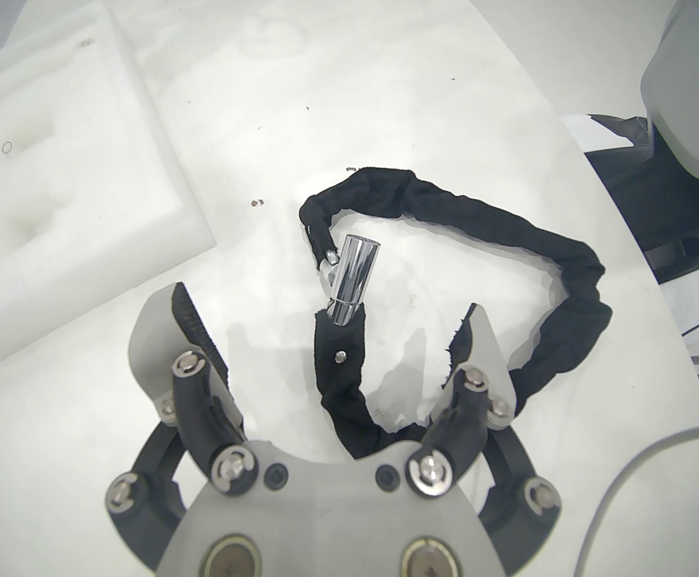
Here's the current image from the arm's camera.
[request] Locate a foam tray and estimate the distance from the camera (cm). If it isn't there, say not visible.
[reply] (83, 165), 17.1 cm
[request] depth of the spot at (117, 271)
(Unit: cm)
[reply] 15.9 cm
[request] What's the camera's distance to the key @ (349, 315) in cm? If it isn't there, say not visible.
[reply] not visible
